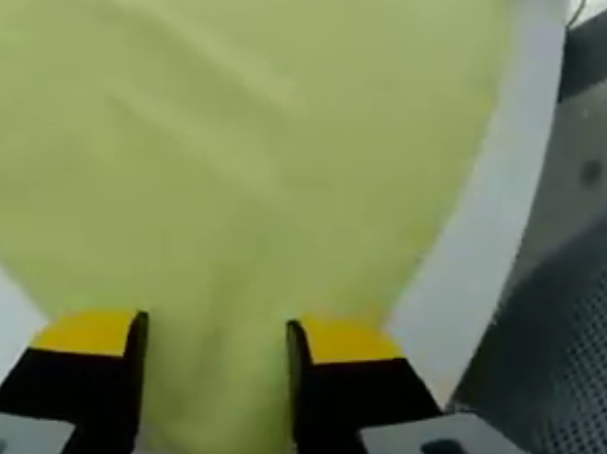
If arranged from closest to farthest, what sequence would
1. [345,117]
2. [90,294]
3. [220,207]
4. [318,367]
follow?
[318,367], [90,294], [220,207], [345,117]

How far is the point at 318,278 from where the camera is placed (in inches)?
5.77

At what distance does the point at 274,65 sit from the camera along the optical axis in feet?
0.561

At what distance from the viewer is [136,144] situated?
0.144m

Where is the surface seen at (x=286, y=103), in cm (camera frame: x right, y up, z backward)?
(-0.6, 4.7, -16.6)

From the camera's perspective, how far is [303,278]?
0.145 metres

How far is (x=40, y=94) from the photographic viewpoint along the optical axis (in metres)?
0.140

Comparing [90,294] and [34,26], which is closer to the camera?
[90,294]

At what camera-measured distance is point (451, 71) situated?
196 millimetres

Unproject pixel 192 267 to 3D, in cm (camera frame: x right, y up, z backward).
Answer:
(-3.4, -1.3, -13.7)

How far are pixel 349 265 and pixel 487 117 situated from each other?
0.335 feet

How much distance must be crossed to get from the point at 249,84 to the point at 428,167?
7.9 cm

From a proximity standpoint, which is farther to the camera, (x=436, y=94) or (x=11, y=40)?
(x=436, y=94)

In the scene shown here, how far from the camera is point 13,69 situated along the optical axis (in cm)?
13.9

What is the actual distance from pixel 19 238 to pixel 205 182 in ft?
0.216

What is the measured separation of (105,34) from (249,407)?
15.2 centimetres

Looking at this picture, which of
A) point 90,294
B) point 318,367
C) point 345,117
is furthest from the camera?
point 345,117

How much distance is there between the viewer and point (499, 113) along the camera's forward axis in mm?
196

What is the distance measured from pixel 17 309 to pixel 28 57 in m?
0.102

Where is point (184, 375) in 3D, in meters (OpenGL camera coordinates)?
(-0.033, -0.046, -0.126)

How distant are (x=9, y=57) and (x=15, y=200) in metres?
0.066

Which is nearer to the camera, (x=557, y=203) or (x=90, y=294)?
(x=90, y=294)

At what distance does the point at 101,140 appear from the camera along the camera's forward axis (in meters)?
0.141
